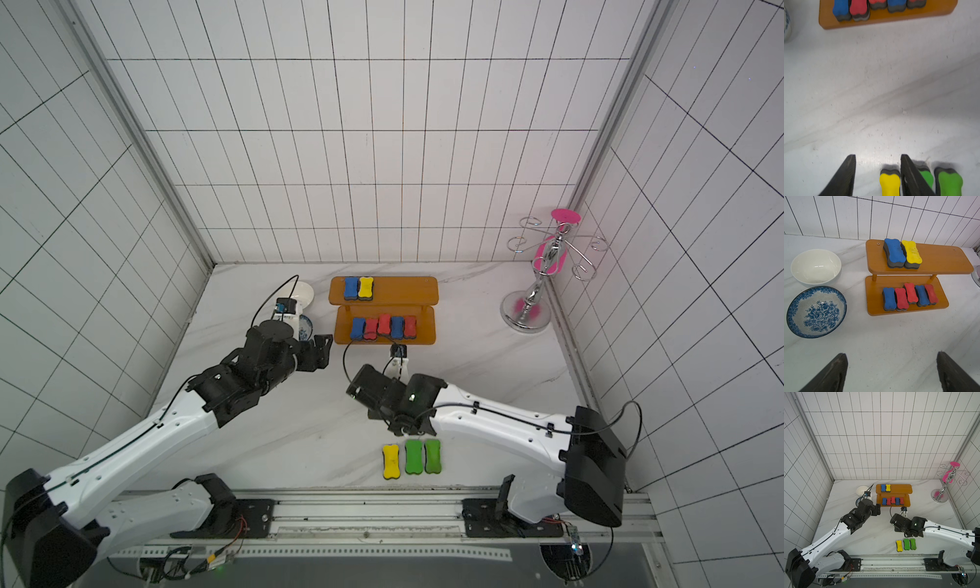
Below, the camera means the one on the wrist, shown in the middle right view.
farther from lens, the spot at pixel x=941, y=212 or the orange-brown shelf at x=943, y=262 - The spot at pixel x=941, y=212.
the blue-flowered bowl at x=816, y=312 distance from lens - 29.7 cm.
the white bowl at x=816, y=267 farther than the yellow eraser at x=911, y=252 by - 10.7 cm.
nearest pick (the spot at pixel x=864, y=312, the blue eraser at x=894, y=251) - The blue eraser at x=894, y=251.
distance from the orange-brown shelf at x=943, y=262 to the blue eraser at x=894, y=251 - 14.2 cm.
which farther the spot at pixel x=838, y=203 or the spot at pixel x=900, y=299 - The spot at pixel x=838, y=203.
